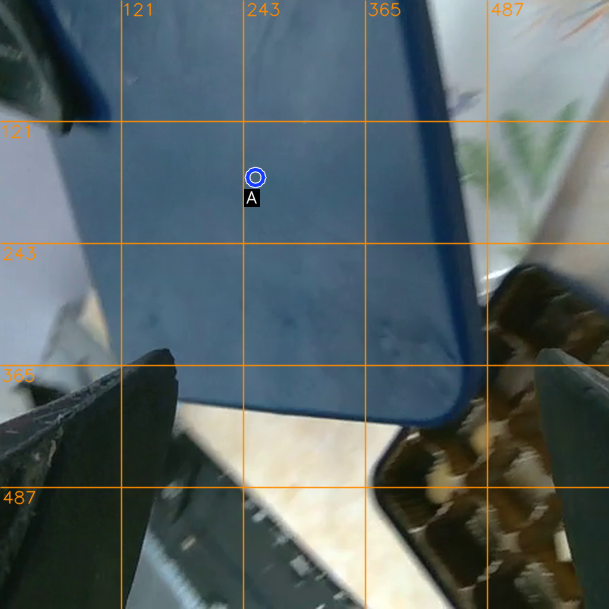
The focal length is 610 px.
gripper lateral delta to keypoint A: 3.4 cm left
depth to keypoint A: 19.5 cm
